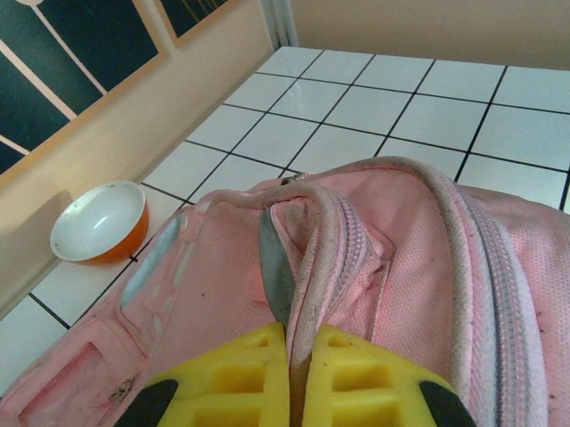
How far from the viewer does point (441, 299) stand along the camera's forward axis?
10.0 cm

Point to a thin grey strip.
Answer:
(274, 276)

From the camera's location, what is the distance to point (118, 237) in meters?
0.439

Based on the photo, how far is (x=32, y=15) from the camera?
393mm

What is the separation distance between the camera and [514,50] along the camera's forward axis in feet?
1.721

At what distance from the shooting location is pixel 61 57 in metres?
0.427

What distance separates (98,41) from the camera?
1.496 feet

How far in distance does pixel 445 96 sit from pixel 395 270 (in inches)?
18.24

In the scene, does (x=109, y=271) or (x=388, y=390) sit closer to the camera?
(x=388, y=390)

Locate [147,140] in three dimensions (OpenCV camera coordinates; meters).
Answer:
(-0.214, -0.117, 0.552)

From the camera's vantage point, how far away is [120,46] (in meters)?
0.481

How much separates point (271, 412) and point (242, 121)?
545 millimetres

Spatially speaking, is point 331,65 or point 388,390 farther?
point 331,65

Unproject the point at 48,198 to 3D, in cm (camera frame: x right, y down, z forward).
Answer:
(-30.7, -2.2, 45.6)

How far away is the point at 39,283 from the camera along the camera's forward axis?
0.442 metres

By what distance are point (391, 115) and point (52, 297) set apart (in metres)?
0.497

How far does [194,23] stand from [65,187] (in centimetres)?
32.6

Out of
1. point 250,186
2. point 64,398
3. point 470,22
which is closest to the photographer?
point 64,398
